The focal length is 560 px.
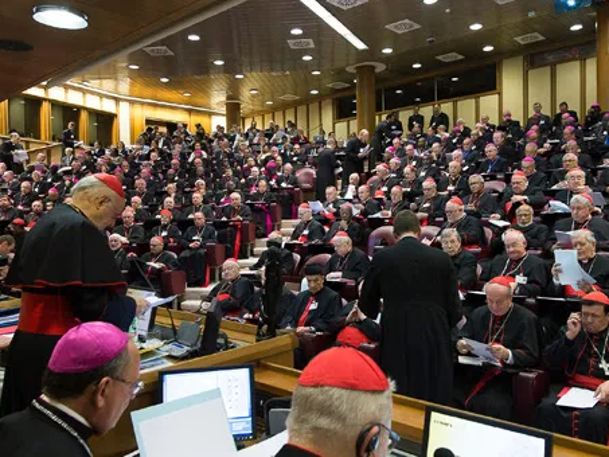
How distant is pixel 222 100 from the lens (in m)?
24.1

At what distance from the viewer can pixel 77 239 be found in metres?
2.32

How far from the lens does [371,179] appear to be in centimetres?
1117

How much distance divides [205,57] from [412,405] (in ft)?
48.1

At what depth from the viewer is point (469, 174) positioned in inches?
407

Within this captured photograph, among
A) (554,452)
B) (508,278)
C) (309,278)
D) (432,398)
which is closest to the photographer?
(554,452)

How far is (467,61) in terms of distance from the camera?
59.4 ft

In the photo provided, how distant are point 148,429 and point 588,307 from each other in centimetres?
340

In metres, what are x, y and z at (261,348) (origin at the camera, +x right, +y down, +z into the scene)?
(-0.22, 0.61, 2.86)

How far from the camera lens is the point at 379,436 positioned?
3.70 ft

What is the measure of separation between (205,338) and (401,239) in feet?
5.02

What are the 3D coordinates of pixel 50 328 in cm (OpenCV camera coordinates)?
(-104, 41, 235)

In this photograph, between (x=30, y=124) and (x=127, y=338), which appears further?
(x=30, y=124)

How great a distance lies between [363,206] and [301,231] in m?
1.17

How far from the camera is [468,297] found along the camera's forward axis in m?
5.31

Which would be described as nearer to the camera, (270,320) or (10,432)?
(10,432)

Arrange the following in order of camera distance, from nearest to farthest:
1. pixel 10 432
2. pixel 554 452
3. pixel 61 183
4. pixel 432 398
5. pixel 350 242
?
1. pixel 10 432
2. pixel 554 452
3. pixel 432 398
4. pixel 350 242
5. pixel 61 183

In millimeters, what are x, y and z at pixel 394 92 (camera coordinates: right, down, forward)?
(3331, -5034, 20721)

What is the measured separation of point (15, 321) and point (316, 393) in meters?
3.20

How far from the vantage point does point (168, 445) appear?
1.76 metres

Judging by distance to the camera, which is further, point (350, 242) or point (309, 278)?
point (350, 242)

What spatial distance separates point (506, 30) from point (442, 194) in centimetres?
816

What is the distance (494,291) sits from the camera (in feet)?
14.7
